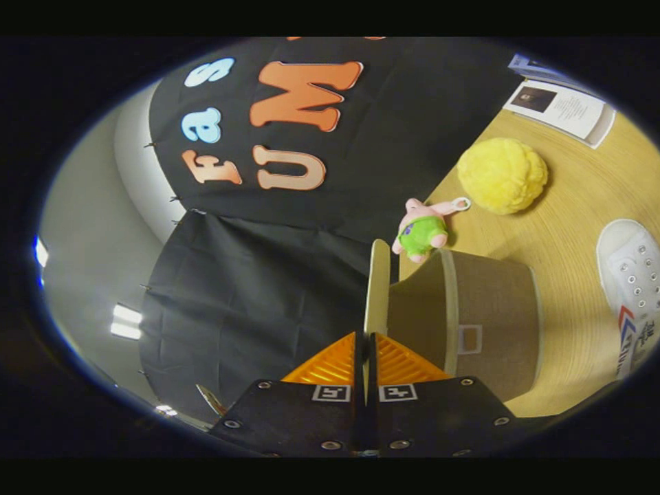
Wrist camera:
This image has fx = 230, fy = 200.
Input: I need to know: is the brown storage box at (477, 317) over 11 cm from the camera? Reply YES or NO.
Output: YES
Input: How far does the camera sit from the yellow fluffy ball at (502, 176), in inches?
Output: The distance from the camera to the yellow fluffy ball at (502, 176) is 8.7 in.
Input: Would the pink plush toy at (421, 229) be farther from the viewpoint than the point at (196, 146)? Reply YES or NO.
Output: NO
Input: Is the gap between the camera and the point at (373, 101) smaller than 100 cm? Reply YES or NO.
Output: YES
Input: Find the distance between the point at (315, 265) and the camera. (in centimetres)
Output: Relative to the camera, the point at (315, 265) sits at a depth of 109.4 cm.
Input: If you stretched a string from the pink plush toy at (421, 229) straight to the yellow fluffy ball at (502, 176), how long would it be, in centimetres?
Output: The vector from the pink plush toy at (421, 229) to the yellow fluffy ball at (502, 176) has a length of 26.6 cm.
